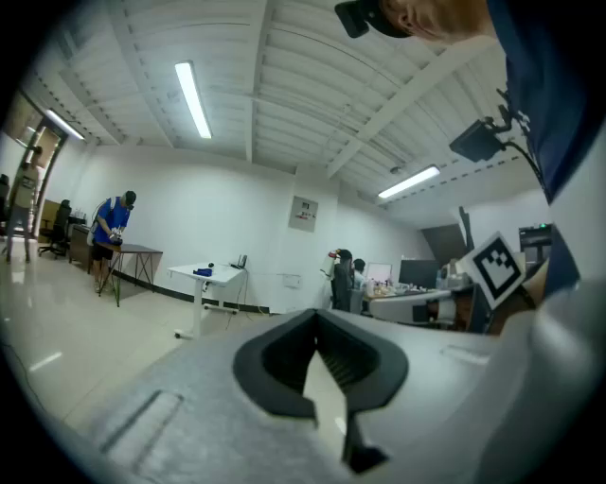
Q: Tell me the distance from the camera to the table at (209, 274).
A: 1.11 metres
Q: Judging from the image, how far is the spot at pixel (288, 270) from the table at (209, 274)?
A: 1.20 metres
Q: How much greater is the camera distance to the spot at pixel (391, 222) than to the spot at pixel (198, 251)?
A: 1.39 metres
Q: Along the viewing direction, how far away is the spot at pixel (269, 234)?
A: 2.31 metres
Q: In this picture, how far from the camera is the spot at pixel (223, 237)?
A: 2.07 metres
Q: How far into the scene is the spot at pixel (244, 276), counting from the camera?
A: 2.10 metres
